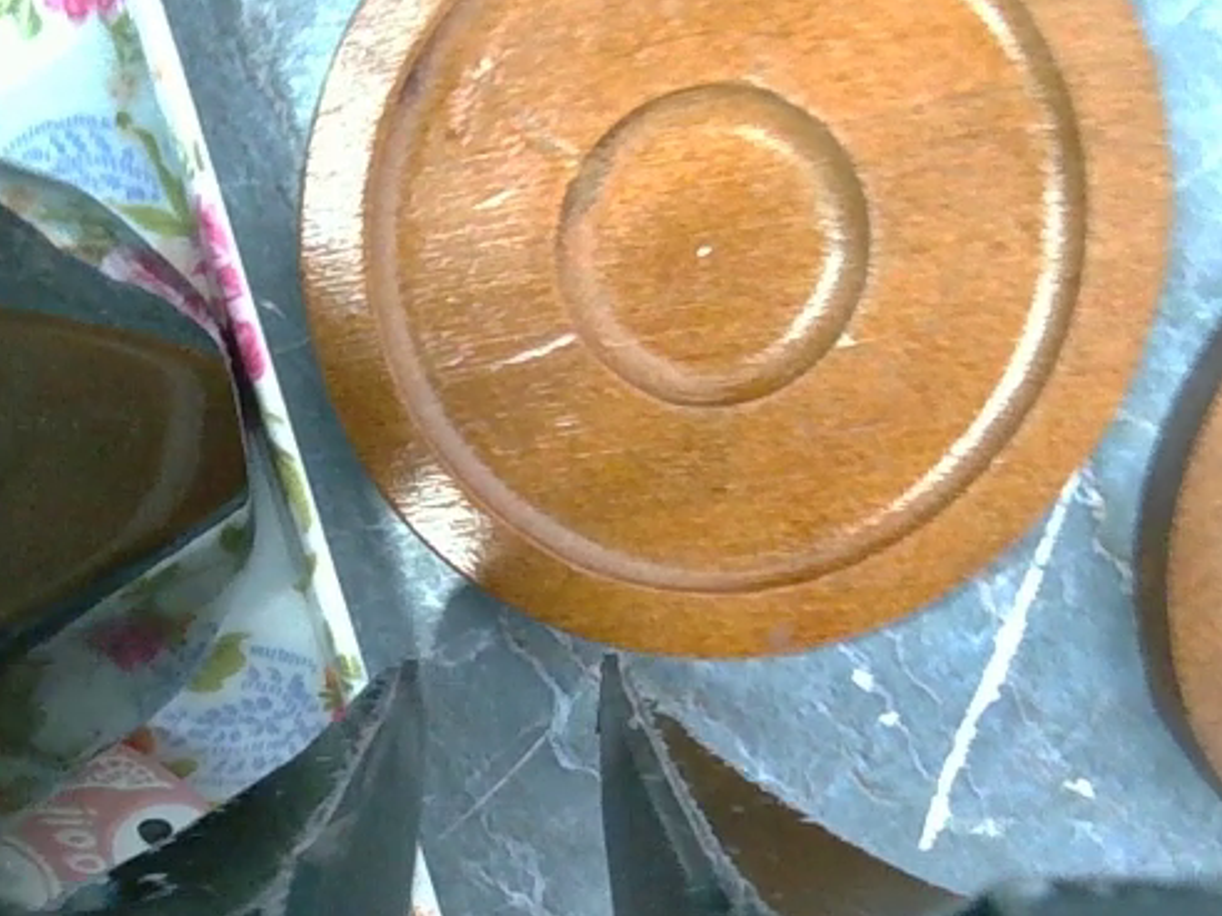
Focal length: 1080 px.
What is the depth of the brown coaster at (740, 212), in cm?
13.8
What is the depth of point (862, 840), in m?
0.162
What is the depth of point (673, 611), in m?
0.147
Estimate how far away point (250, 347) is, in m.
0.143
